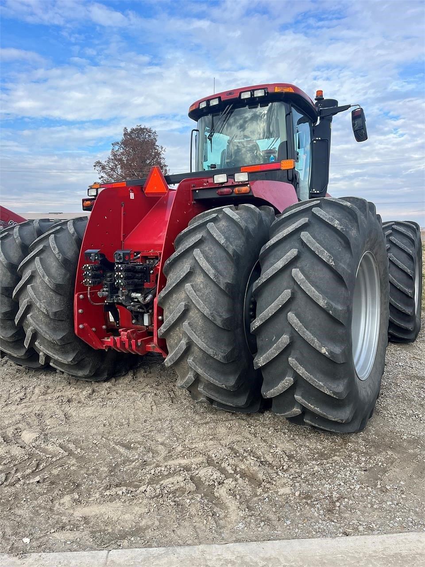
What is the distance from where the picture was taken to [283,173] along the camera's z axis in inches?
152

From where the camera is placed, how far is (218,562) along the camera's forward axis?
160cm

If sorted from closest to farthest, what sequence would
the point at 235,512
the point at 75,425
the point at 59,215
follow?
the point at 235,512 → the point at 75,425 → the point at 59,215

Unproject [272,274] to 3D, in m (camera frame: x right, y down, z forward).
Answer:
(0.34, -0.05, 2.28)

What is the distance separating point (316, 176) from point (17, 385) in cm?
394

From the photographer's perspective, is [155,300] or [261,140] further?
[261,140]

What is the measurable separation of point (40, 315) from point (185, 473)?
1671mm

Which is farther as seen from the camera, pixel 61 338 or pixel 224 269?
pixel 61 338

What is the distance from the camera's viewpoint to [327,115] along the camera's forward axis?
4.88m

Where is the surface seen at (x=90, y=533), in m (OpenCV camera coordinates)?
(-0.54, 1.11, 1.80)

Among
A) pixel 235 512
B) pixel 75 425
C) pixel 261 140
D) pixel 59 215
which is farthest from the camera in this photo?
pixel 59 215

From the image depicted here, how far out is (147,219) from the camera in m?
3.52

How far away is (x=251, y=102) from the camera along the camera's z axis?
4.11m

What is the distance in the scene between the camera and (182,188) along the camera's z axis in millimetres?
3004

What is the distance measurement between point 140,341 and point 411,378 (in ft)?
8.44

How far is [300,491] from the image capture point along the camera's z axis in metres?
2.08

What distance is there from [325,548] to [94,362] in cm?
232

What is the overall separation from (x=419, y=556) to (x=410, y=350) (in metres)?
3.45

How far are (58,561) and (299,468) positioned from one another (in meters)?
1.30

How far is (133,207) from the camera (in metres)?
3.43

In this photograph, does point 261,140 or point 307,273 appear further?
point 261,140

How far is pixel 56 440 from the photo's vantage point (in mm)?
2611

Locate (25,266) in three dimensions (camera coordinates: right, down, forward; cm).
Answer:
(-147, -14, 318)
